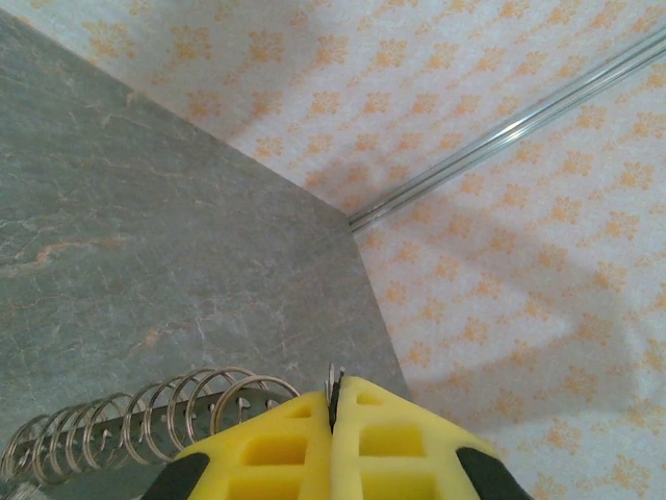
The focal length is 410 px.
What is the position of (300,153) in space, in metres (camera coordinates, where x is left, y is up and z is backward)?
(0.051, 0.178, -0.750)

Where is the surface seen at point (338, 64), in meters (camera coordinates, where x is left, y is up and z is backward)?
(-0.016, 0.276, -0.601)

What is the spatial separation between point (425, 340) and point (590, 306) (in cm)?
30.6

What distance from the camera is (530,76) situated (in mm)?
736

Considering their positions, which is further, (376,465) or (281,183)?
(281,183)

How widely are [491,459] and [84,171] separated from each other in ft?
1.478

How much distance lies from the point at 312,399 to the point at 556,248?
0.799m

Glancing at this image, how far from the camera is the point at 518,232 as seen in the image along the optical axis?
799mm

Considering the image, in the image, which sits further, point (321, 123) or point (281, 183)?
point (281, 183)

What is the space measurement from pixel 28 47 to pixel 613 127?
902mm

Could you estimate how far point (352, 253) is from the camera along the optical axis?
89.0 centimetres

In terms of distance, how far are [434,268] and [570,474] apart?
1.401 ft

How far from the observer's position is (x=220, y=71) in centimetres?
55.6

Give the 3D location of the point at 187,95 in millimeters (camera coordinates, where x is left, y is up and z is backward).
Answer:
(198, 219, -574)

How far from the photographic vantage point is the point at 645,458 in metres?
0.622

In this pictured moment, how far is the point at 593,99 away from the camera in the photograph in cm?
77.9

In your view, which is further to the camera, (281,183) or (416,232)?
(416,232)

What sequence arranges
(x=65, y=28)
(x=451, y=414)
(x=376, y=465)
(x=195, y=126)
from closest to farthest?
(x=376, y=465), (x=65, y=28), (x=195, y=126), (x=451, y=414)

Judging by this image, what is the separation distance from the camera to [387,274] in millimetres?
935

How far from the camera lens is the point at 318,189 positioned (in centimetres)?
86.1

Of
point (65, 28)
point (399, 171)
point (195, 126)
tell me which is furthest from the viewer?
point (399, 171)

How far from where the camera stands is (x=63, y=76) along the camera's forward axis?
0.444 m

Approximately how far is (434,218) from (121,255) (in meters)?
0.673
